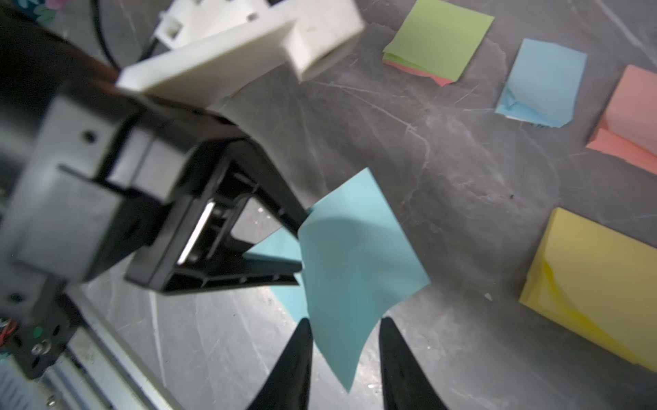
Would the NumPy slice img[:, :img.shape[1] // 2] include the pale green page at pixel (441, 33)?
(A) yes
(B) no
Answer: (B) no
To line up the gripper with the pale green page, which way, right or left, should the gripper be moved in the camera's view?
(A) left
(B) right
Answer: (B) right
